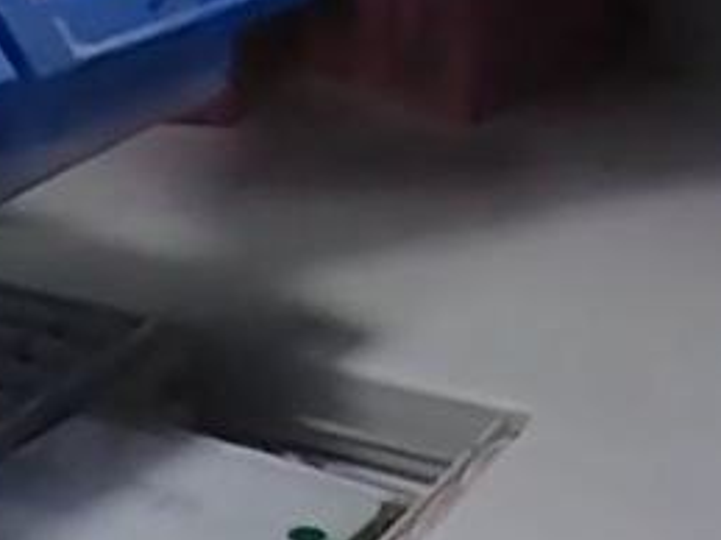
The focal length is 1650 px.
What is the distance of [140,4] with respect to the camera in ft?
1.529

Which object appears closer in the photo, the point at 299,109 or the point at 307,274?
the point at 307,274

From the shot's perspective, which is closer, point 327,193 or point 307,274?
point 307,274

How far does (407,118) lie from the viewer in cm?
80.5

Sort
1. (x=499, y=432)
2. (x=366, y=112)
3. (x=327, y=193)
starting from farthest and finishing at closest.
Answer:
1. (x=366, y=112)
2. (x=327, y=193)
3. (x=499, y=432)

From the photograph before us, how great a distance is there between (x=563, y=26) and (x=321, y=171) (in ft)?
0.658

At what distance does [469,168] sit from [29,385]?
28.2 centimetres

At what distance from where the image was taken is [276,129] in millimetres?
812

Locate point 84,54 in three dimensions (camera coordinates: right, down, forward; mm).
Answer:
(-74, -58, 440)

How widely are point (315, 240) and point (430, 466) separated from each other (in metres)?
0.155

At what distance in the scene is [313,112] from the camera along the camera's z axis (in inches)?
32.45

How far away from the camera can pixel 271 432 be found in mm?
577

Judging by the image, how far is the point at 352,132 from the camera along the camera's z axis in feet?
2.652

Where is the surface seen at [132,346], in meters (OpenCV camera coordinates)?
(-0.083, 0.028, 0.596)

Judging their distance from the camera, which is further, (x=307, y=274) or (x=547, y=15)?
(x=547, y=15)

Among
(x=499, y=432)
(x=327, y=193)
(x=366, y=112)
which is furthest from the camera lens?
(x=366, y=112)

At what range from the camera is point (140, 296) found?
0.626 meters

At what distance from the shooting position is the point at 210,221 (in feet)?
2.275

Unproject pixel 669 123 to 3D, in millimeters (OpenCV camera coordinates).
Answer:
(167, -79, 908)

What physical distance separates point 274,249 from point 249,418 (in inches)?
4.18

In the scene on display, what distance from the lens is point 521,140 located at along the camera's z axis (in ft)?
2.560

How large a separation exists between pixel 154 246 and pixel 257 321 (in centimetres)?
8.1

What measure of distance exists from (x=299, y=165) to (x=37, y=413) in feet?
0.867
